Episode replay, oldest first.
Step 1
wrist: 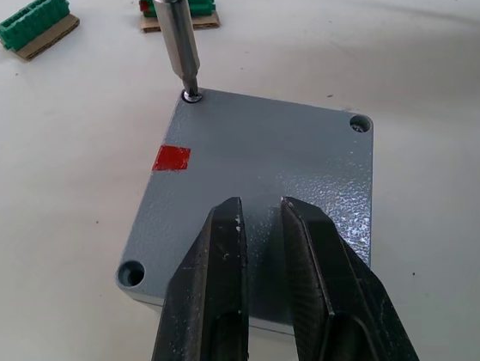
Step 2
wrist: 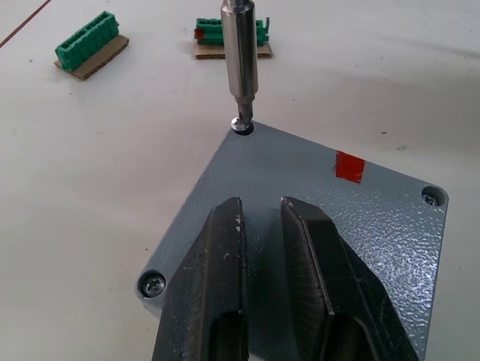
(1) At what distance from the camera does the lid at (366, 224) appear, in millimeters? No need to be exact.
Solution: Depth: 103 mm.
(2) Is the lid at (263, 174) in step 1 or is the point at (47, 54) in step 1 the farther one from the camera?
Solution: The point at (47, 54) in step 1 is the farther one.
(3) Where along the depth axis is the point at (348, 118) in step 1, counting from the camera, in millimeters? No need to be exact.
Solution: That's 121 mm.
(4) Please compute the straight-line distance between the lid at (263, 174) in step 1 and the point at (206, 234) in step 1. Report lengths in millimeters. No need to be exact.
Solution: Around 37 mm, point to point.
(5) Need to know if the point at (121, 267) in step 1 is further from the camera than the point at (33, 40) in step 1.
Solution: No
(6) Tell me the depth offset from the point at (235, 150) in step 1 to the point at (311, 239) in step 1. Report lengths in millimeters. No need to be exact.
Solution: Close to -39 mm.
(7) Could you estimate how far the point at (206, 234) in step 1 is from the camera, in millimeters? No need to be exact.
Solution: Its depth is about 77 mm.
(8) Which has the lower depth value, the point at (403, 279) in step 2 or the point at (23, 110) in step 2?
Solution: The point at (403, 279) in step 2 sits closer.
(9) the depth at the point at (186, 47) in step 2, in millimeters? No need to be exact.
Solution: Maybe 233 mm.
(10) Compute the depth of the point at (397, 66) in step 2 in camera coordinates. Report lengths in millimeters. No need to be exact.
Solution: 220 mm.
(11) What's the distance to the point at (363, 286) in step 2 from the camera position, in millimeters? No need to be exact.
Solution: 66 mm.
